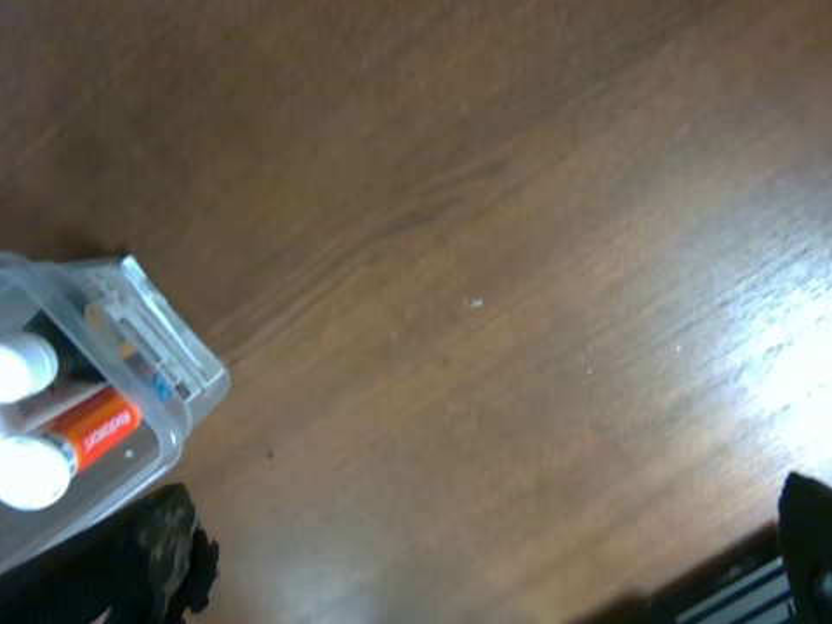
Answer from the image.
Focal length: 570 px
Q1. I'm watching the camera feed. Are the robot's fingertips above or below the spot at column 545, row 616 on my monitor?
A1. Above

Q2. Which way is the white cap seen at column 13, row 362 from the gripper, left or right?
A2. left

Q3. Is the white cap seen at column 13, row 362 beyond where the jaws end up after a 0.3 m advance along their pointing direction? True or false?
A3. False

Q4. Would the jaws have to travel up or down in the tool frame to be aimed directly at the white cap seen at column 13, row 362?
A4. Down

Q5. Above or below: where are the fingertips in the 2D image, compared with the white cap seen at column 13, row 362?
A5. Below

